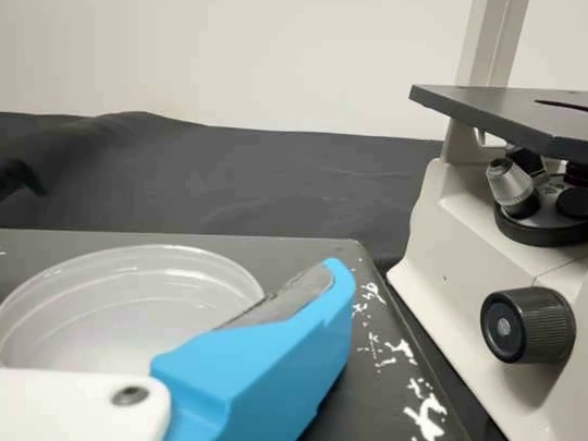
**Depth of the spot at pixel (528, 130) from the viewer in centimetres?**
25.6 cm

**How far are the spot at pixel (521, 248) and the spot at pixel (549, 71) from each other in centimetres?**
87.4 cm

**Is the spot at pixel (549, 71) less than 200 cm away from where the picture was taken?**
yes

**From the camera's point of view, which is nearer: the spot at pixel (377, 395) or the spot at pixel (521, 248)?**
the spot at pixel (377, 395)

